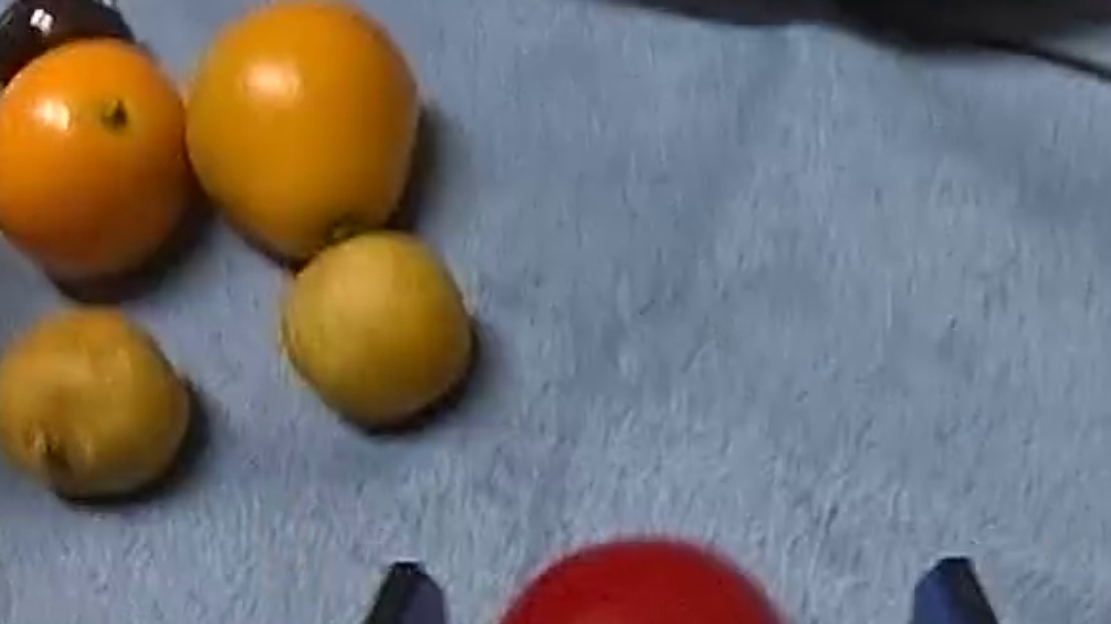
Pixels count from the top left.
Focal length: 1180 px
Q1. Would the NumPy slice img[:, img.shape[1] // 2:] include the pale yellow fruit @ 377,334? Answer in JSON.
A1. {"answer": "no"}

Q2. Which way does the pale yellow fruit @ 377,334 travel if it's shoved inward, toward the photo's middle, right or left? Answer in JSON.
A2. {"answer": "right"}

